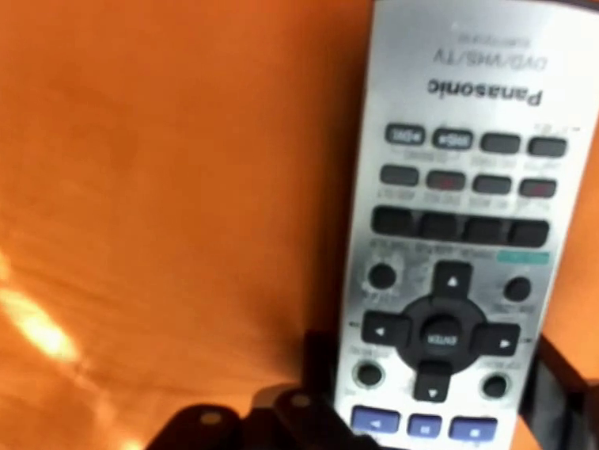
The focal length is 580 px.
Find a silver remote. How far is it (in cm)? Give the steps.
Pixel: (462, 245)
Edges: (349, 227), (562, 253)
Apparent span = √((562 - 349)² + (253 - 227)²) = 215 px
Actual span ≈ 4.8 cm
Depth = focal length × actual span / apparent span = 580 × 4.8 / 215 = 12.9 cm
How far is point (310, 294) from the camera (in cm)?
15.5
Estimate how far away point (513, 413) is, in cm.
14.7
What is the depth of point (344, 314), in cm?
13.9
